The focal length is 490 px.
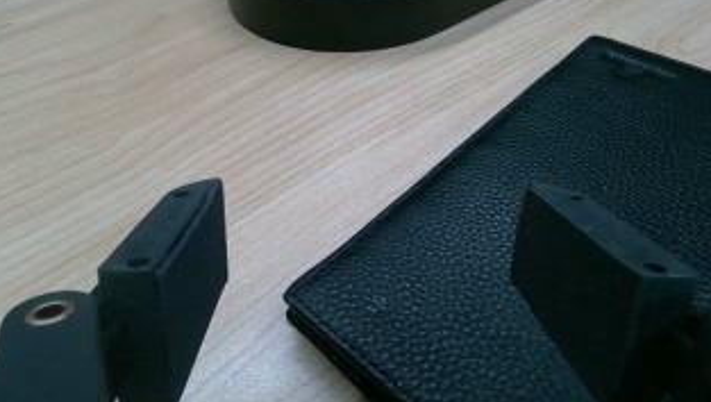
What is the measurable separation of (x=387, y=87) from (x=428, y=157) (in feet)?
0.166

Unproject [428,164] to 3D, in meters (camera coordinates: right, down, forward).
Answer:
(0.028, -0.014, 0.196)

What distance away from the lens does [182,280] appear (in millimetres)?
76

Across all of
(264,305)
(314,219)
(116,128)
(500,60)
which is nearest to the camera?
(264,305)

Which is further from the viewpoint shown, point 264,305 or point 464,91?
point 464,91

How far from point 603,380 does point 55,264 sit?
164 mm

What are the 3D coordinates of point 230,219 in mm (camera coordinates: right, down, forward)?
(-45, 7, 177)

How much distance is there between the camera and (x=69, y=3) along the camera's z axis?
0.295 metres

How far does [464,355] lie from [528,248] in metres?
0.044

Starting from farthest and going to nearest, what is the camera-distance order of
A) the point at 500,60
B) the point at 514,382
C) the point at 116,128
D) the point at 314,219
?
the point at 500,60
the point at 116,128
the point at 314,219
the point at 514,382

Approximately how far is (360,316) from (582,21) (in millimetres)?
222

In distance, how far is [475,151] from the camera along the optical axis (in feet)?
0.585

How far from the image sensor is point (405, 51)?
0.828 feet

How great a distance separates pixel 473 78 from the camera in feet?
0.771

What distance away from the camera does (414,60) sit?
24.7 cm

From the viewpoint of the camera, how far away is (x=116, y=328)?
67 millimetres

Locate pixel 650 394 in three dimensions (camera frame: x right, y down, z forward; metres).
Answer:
(0.042, 0.028, 0.074)

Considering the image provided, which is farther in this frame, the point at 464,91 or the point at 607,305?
the point at 464,91

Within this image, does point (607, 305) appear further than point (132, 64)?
No

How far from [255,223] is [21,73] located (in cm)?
17.0

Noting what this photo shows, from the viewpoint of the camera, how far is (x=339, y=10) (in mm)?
235

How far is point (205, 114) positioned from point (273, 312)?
0.353 feet

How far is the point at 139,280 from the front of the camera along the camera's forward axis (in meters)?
0.067
